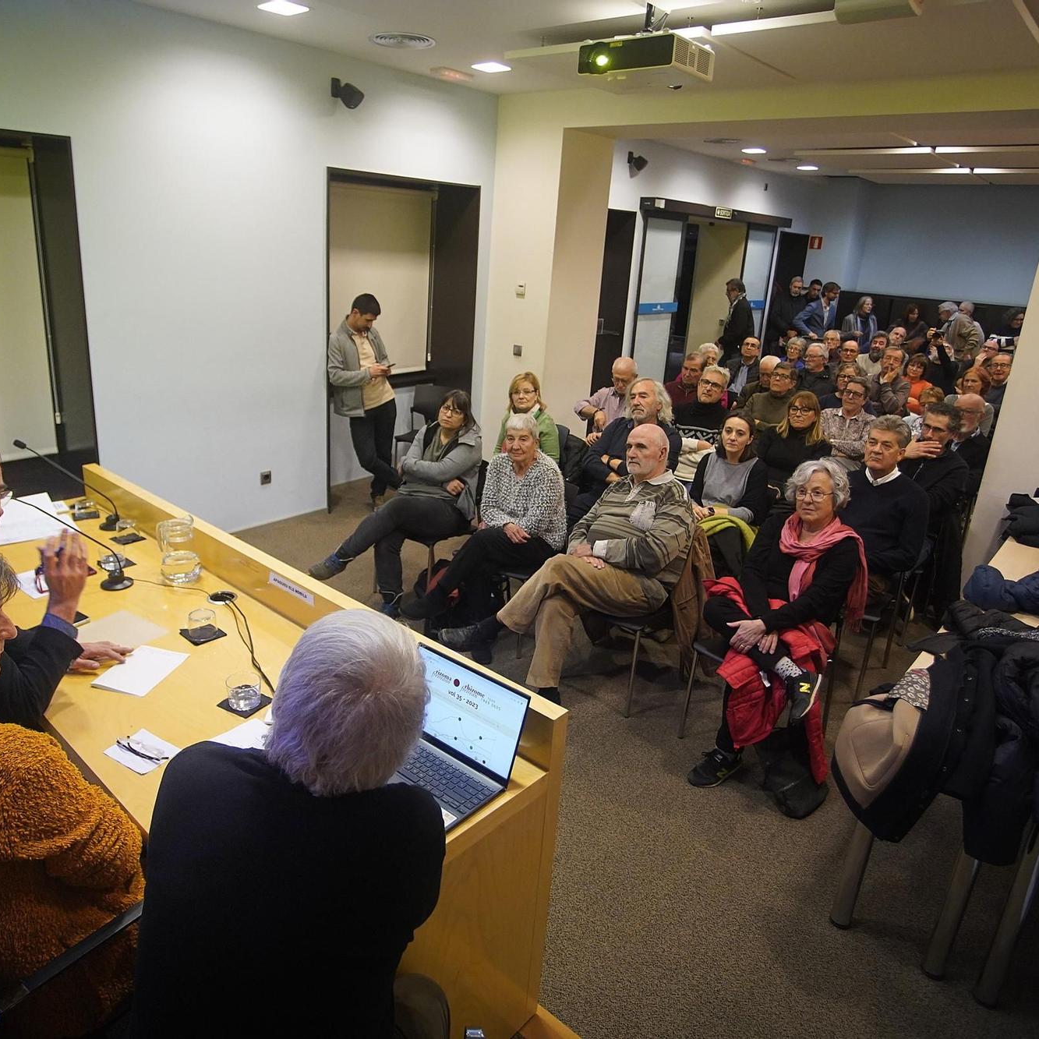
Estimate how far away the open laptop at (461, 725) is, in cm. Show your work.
Opposite edges: (482, 672), (446, 829)
True span across the line of sight ~ 32.7 cm
Span in pixels = sqrt((482 - 446)**2 + (829 - 672)**2) = 161 px
Focal length ~ 810 px
Distance from the camera = focal length * true span / span in pixels = 810 * 32.7 / 161 = 164.5 cm
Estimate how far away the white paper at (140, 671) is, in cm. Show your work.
Opposite edges: (92, 684), (188, 655)
True span across the line of sight ~ 24.6 cm
Span in pixels = sqrt((188 - 92)**2 + (684 - 655)**2) = 100 px
Distance from the camera = focal length * true span / span in pixels = 810 * 24.6 / 100 = 199.3 cm
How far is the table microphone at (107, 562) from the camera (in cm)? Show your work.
Opposite edges: (13, 500), (133, 583)
True span across the line of sight ~ 44.4 cm
Span in pixels = sqrt((133 - 13)**2 + (583 - 500)**2) = 146 px
Distance from the camera = focal length * true span / span in pixels = 810 * 44.4 / 146 = 246.3 cm
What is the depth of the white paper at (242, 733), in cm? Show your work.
Opposite edges: (209, 740), (270, 715)
True span across the line of sight ~ 14.2 cm
Span in pixels = sqrt((270 - 209)**2 + (740 - 715)**2) = 66 px
Distance from the camera = focal length * true span / span in pixels = 810 * 14.2 / 66 = 174.3 cm
